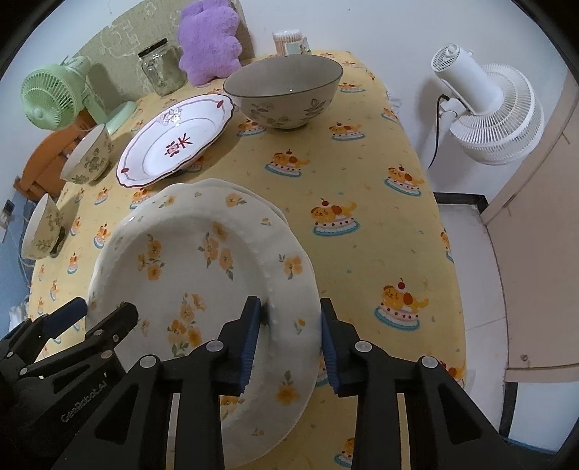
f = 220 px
[request] Is it the case that point (374, 66) lies farther from the camera than point (348, 258)?
a: No
b: Yes
[reply] b
[request] Answer this for the image: point (213, 236) closer to the camera than point (346, 133)?
a: No
b: Yes
[reply] b
[request] Is point (225, 392) further away from the camera than point (337, 195)?
a: Yes
b: No
[reply] b
[request] What's the distance between point (374, 66) and point (225, 392)?
a: 0.64m
b: 0.98m
[reply] a
[request] From where this photo was taken, how far away is point (139, 232)?
a: 0.24m
b: 0.06m
c: 0.15m
d: 0.10m
[reply] c
